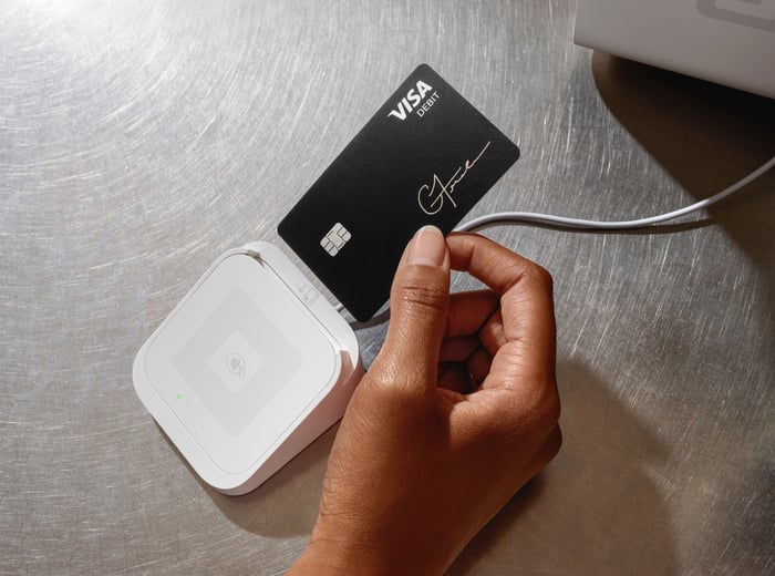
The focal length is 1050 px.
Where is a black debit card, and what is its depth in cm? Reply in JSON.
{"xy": [395, 188], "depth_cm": 38.1}
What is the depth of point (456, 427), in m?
0.34
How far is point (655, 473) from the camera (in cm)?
37.4
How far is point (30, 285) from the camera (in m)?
0.41
